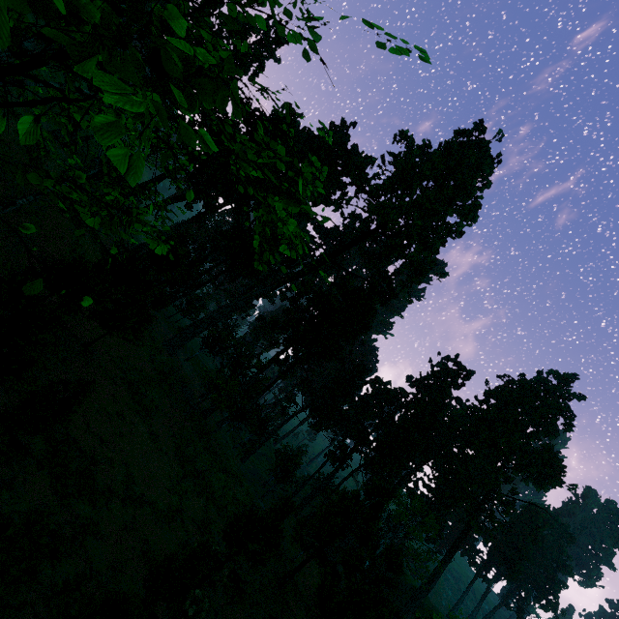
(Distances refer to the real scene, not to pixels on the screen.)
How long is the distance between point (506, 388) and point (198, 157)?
57.2m

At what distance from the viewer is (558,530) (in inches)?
2933

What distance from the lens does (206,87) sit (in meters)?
3.45

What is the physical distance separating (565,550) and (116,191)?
109242 mm

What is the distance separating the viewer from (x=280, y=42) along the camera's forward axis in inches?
1503

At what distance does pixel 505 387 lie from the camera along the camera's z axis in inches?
2048

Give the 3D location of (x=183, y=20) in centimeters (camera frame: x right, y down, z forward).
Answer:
(-112, -256, 274)

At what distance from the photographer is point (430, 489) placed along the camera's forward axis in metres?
58.9

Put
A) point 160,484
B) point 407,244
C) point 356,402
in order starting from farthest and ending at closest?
point 356,402 → point 407,244 → point 160,484

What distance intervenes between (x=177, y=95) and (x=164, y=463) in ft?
76.9

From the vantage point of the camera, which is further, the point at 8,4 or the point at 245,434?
the point at 245,434

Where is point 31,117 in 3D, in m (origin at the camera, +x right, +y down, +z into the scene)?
(-1.64, -1.14, 1.83)

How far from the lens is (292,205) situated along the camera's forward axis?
852 centimetres

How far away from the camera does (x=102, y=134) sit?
182 centimetres

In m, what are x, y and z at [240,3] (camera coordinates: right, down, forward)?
(-0.79, -3.51, 3.55)

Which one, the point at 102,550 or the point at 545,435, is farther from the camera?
the point at 545,435

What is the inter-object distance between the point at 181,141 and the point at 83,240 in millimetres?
27709

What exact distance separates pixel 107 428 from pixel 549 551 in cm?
10055

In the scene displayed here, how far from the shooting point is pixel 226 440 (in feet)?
137

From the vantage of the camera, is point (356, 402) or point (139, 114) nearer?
point (139, 114)

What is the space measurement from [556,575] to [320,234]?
92711mm

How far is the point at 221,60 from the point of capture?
3728cm

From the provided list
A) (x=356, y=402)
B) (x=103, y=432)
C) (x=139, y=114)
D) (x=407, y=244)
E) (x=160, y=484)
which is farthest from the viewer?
(x=356, y=402)
